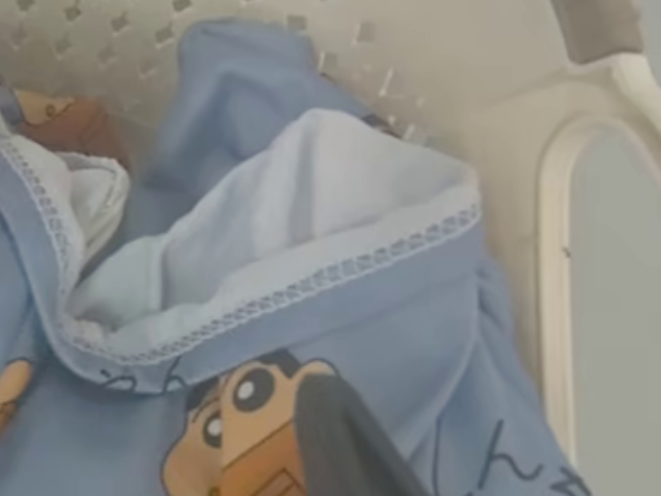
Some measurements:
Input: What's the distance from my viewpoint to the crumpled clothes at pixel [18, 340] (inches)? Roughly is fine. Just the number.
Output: 6
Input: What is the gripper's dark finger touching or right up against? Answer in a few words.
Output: Blue cartoon-print fabric
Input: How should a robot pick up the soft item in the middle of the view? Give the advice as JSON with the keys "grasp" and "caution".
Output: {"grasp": "pinch a fold or the stitched edge of the fabric and lift slowly", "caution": "avoid snagging it on the container or pulling hard on the stitching"}
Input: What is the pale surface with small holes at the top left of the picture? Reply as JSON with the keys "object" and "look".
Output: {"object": "side of a container, probably a laundry basket", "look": "pale beige with a pattern of small holes"}
